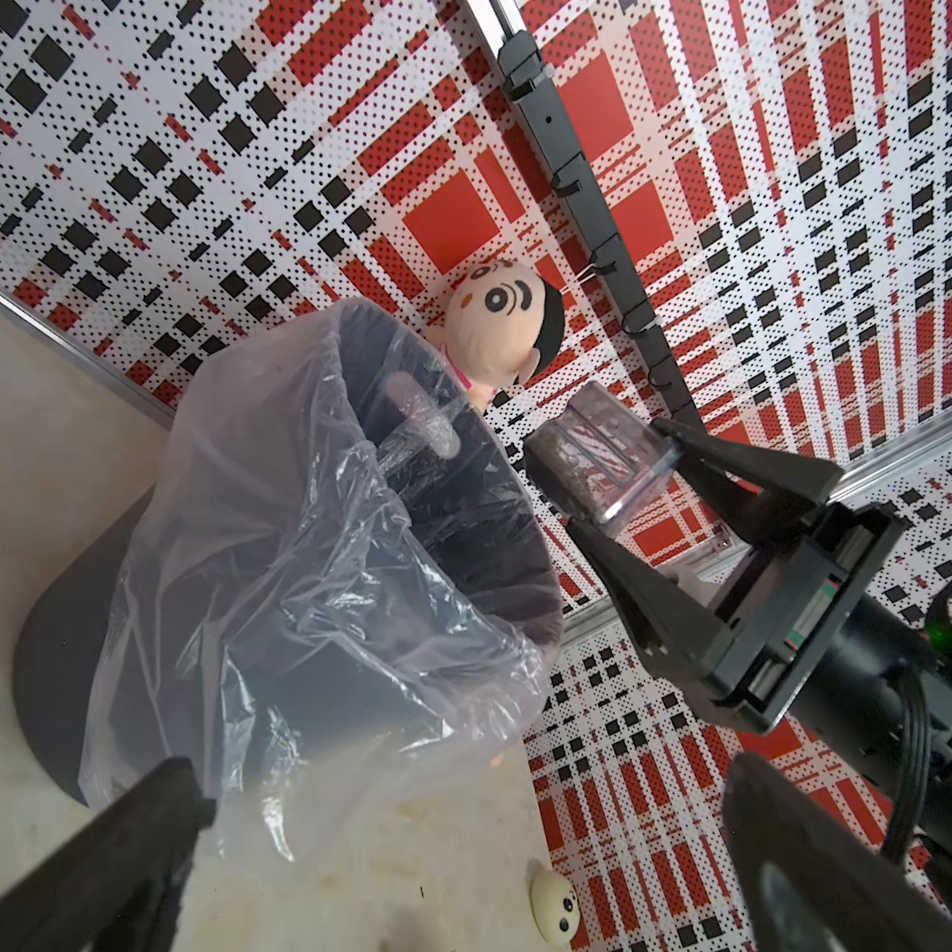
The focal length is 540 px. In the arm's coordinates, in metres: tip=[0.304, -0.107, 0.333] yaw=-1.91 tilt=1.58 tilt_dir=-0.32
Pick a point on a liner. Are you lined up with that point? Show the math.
Liner: pixel (313, 586)
Spot straight below the gripper: left of the image
Error right in the image ≈ -0.004 m
Error up in the image ≈ 0.101 m
Image right, in the arm's axes = (cos(yaw), sin(yaw)) = (cos(-1.91), sin(-1.91)) = (-0.333, -0.943)
Image up, in the arm's axes = (-sin(yaw), cos(yaw)) = (0.943, -0.333)
Move = error right * image right + error up * image up = -0.004 * (-0.333, -0.943) + 0.101 * (0.943, -0.333) = (0.097, -0.030) m
Goal = tip + move = (0.304, -0.107) + (0.097, -0.030) = (0.401, -0.137) m
Length of the move = sqrt(0.097^2 + (-0.030)^2) = 0.102 m
Lined up (within 0.02 m)? 0.102 >= 0.02, so no
